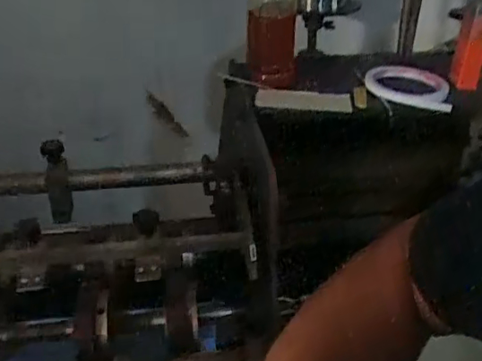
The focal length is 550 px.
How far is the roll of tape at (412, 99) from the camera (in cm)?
65.3
